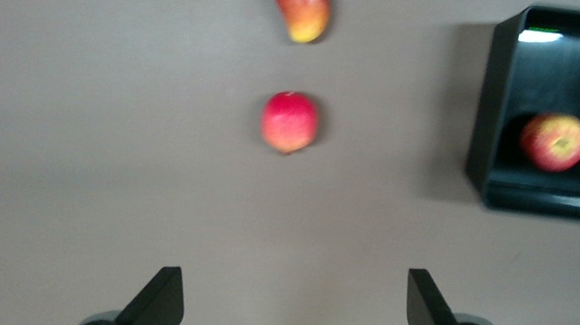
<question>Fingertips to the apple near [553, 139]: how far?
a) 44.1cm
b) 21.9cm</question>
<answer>a</answer>
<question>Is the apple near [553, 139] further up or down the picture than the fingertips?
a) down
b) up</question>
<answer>b</answer>
